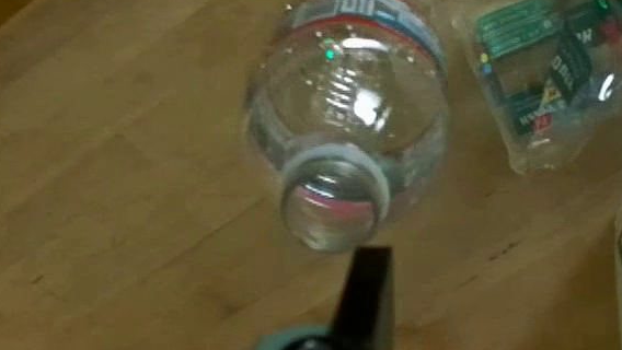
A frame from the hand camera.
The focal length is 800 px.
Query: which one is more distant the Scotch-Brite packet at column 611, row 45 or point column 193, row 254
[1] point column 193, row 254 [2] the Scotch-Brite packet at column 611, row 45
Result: [1]
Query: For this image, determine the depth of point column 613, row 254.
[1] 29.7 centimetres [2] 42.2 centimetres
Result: [2]
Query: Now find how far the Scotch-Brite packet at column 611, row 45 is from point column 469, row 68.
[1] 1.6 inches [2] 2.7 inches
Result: [2]
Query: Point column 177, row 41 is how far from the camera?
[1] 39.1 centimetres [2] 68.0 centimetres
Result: [1]
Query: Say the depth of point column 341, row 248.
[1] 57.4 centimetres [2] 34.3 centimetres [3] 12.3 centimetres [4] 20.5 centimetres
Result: [4]
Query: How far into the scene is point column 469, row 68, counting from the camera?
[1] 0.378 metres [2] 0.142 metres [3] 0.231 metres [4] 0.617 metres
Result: [1]
